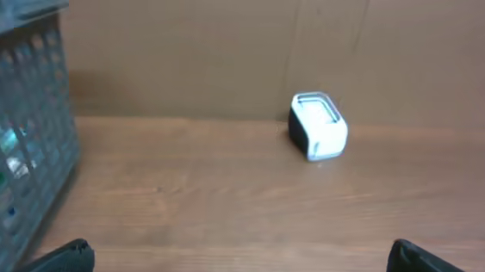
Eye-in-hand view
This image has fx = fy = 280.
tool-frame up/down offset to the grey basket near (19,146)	5 centimetres down
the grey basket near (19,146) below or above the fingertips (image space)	above
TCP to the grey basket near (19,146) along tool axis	20 centimetres
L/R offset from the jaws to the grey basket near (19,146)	23 centimetres to the left
